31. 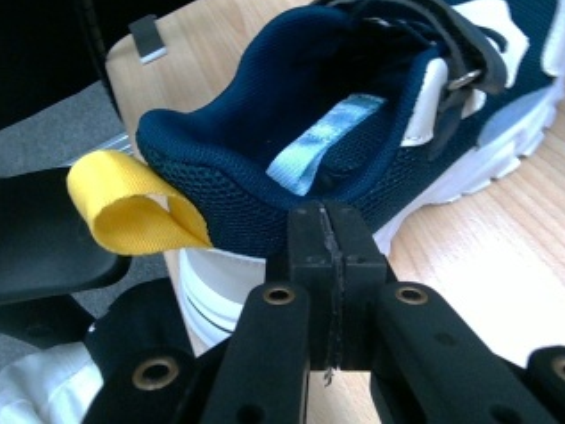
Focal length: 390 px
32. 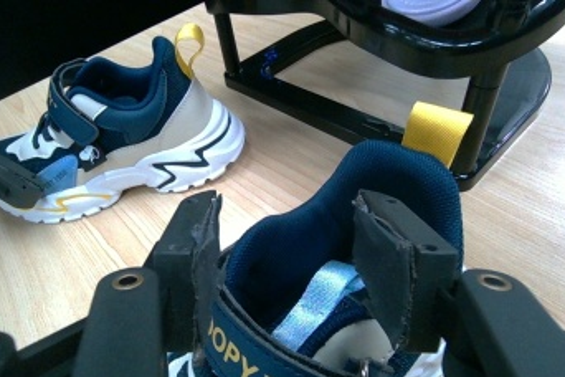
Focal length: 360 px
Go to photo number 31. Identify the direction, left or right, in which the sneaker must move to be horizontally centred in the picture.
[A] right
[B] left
[B]
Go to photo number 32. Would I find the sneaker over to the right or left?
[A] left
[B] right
[A]
